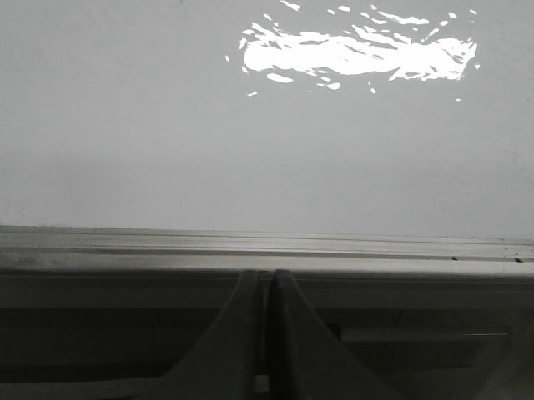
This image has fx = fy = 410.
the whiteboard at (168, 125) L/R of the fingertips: left
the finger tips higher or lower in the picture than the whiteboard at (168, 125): lower
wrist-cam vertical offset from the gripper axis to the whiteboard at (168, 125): 0.030 m up
